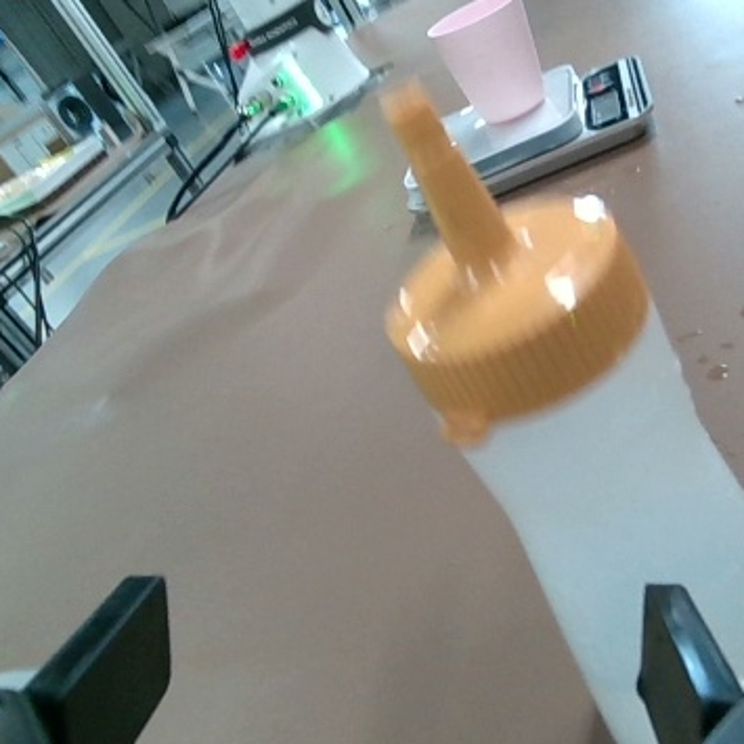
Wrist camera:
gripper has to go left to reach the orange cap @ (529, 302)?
No
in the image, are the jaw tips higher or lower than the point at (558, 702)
In the image, the jaw tips appear higher than the point at (558, 702).
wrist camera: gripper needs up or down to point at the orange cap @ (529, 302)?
I'd say up.
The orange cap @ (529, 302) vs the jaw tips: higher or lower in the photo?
The orange cap @ (529, 302) is higher in the photo.
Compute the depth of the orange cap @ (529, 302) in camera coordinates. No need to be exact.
It's about 15 centimeters away.
